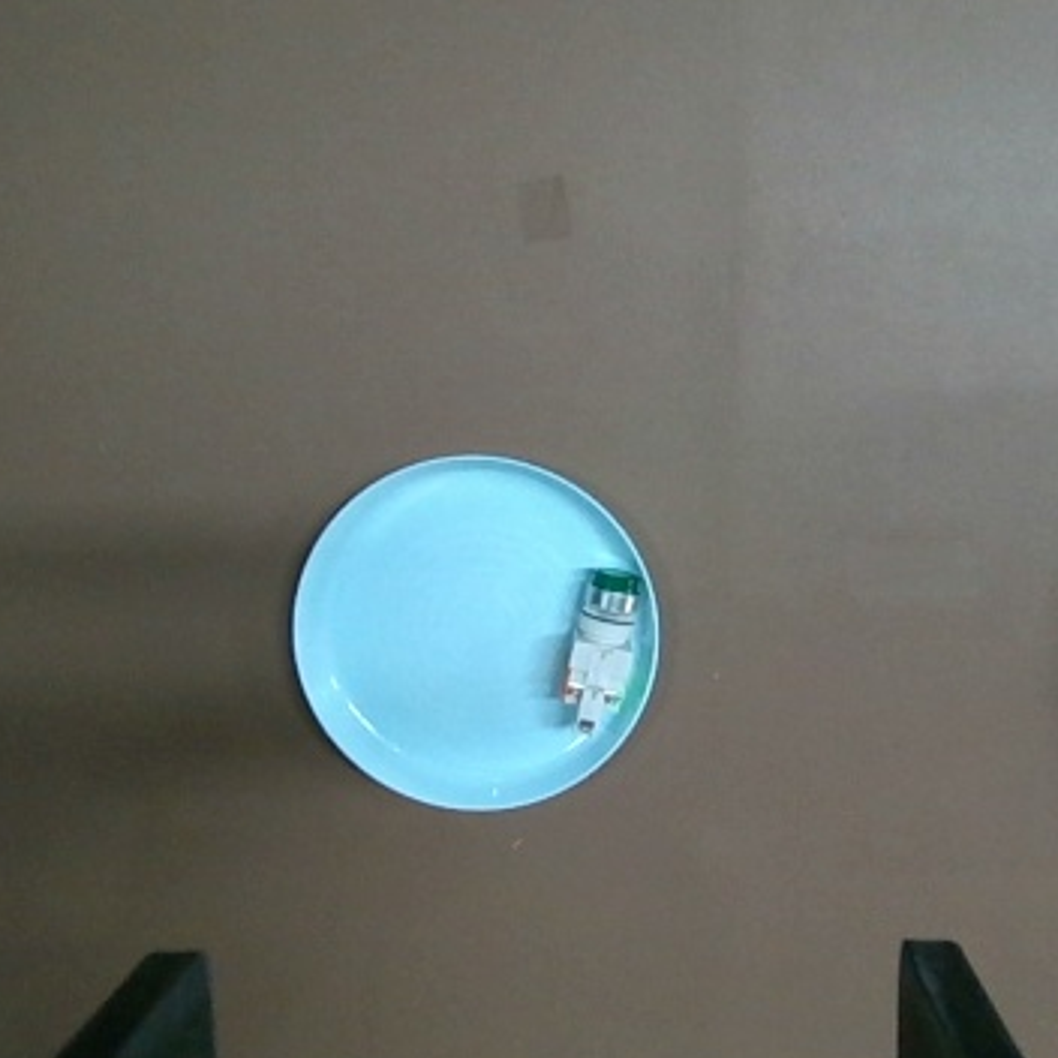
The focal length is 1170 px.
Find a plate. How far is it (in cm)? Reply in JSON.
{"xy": [479, 629], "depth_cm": 60.2}
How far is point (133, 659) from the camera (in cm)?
60.3
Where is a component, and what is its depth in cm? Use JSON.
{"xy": [605, 653], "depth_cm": 57.2}
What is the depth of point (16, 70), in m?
0.556
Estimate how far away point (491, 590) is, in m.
0.599
